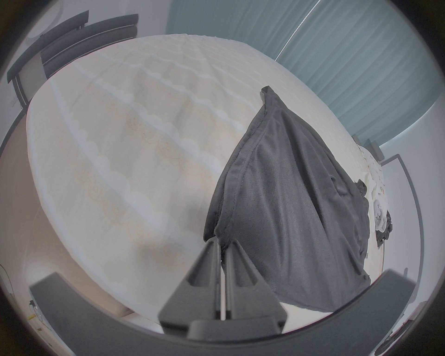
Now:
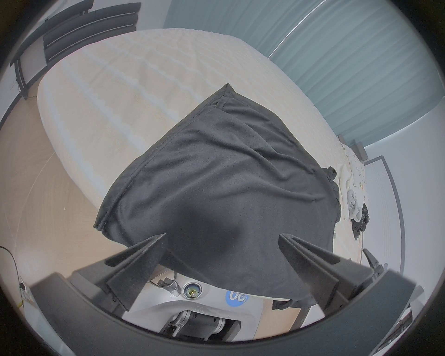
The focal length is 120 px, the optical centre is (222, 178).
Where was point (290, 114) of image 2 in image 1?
[317, 124]
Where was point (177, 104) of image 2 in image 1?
[194, 129]
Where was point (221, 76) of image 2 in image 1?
[241, 83]
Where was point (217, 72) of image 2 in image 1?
[236, 79]
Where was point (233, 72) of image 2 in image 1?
[252, 78]
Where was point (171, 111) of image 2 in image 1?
[186, 142]
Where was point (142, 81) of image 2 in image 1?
[139, 96]
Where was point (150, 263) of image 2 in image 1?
on the gripper
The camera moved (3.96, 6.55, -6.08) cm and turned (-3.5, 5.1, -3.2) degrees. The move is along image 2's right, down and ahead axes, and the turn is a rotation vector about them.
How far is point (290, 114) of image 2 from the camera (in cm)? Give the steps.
Same point in image 1: (317, 124)
Lens distortion: too large to triangulate
Estimated depth ≈ 41.4 cm
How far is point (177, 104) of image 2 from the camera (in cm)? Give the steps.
Same point in image 1: (194, 129)
Lens distortion: too large to triangulate
Estimated depth ≈ 19.2 cm
